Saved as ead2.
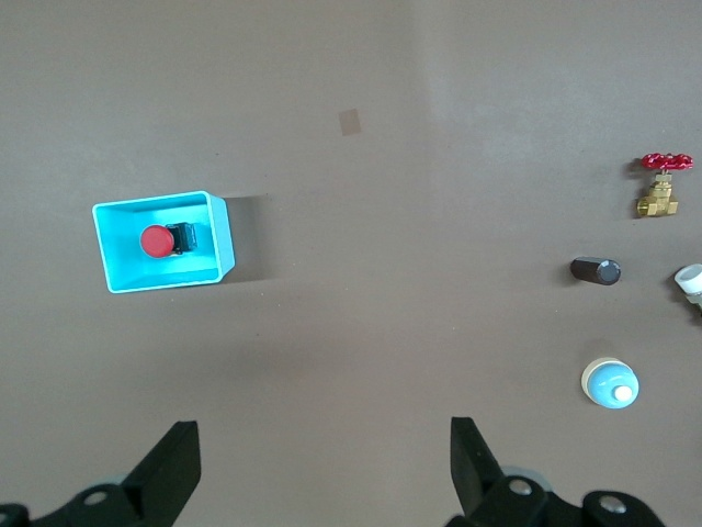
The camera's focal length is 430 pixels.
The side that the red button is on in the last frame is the left.
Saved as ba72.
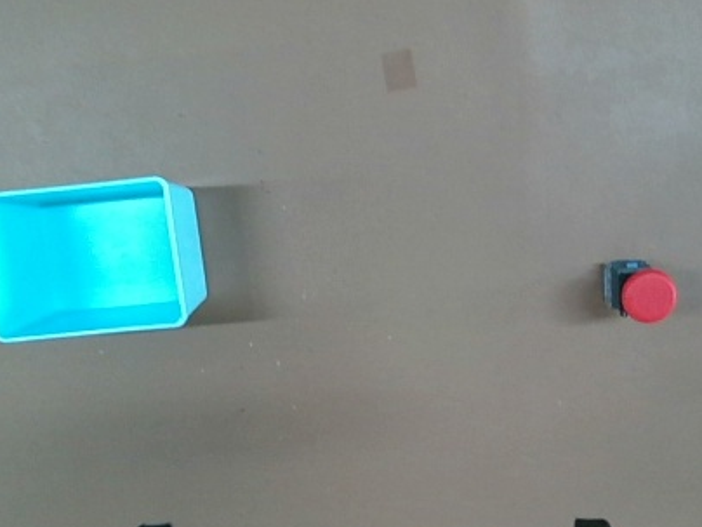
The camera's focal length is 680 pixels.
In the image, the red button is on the right.
